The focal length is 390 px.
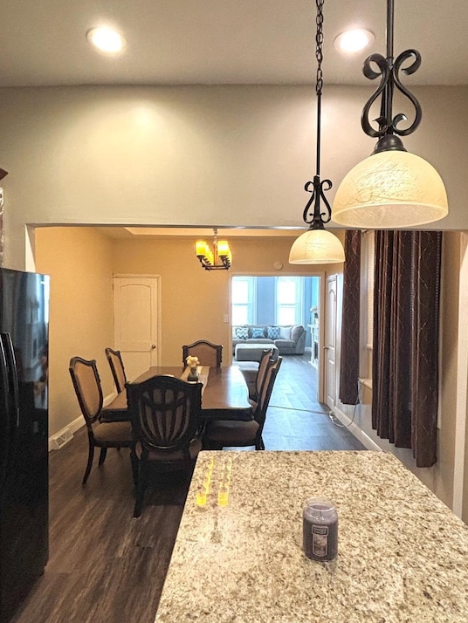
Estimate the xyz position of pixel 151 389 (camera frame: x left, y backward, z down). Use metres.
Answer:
(0.58, -2.77, 0.55)

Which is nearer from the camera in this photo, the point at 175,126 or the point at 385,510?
the point at 385,510

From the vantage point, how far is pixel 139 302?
6.41 metres

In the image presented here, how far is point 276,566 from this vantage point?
39.0 inches

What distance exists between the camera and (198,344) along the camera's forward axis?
5.28 m

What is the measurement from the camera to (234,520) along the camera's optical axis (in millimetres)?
1205

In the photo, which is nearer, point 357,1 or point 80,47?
point 357,1

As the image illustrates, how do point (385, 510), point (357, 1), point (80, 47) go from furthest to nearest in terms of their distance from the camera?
point (80, 47) → point (357, 1) → point (385, 510)

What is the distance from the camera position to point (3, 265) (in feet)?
7.47

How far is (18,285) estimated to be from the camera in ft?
6.25

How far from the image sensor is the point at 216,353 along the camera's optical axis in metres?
5.26

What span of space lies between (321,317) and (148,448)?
4137 millimetres

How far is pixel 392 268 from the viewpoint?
10.6ft

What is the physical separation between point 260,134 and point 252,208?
0.43m

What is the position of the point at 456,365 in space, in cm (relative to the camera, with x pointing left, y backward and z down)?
(-145, -254, 35)

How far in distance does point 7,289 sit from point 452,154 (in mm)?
2471

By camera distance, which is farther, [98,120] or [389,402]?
[389,402]

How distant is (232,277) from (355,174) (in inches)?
217

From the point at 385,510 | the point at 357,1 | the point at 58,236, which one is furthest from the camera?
the point at 58,236

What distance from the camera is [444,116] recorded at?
2271 mm

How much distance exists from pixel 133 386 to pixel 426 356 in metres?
2.04

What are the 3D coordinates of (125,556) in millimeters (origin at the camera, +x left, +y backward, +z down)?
(667, -2406, 1505)

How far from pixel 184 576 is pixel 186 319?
18.3ft
